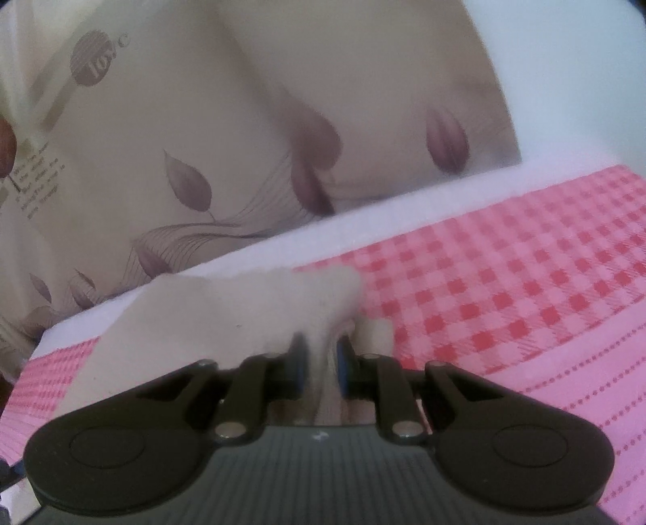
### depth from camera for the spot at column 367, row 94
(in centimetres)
25.4cm or so.

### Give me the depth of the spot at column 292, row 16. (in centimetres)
Roughly 19.1cm.

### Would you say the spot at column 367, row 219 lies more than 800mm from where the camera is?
Nope.

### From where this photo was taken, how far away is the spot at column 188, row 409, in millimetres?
I'd say 62mm.

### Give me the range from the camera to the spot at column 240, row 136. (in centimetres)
30.9cm or so.

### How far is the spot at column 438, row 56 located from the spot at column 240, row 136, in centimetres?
Roughly 23.1cm.

